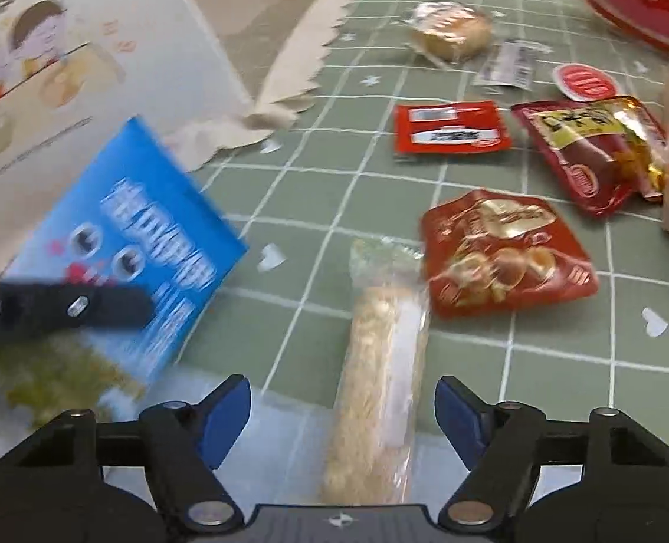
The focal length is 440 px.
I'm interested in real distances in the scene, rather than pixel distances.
distance from pixel <494, 488> to pixel <246, 170> ... 10.4 inches.
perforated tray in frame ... False.
depth at pixel <357, 206> ... 9.7 inches.
pixel of the red sachet ... <448, 132>
the wrapped bun depth (from camera) ... 12.5 inches.
